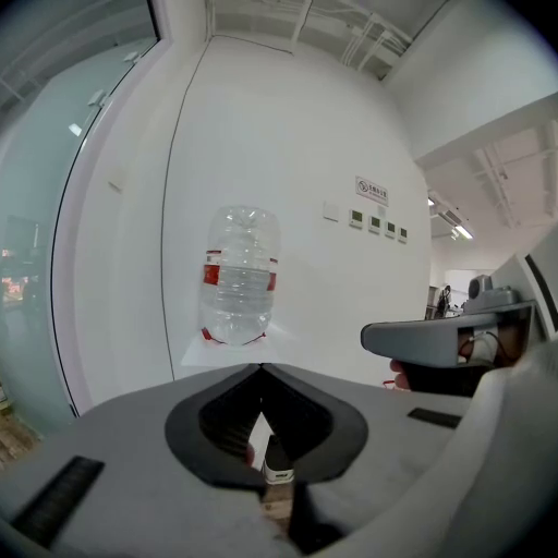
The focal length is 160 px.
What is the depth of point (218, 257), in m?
0.465
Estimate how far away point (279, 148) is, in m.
0.698
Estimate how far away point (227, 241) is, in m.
0.470
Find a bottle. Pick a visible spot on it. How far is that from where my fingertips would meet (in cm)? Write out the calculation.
Where the fingertips would meet: pixel (272, 355), depth: about 11.0 cm
Bottle: pixel (241, 273), depth: about 46.5 cm
Ahead = object depth - fingertip depth = 46.5 - 11.0 = 35.5 cm
Right of the fingertips: about -6.3 cm
Down from the fingertips: about -7.3 cm
Straight-line distance = sqrt(ahead^2 + right^2 + down^2) = sqrt(35.5^2 + (-6.3)^2 + (-7.3)^2) = 36.8 cm
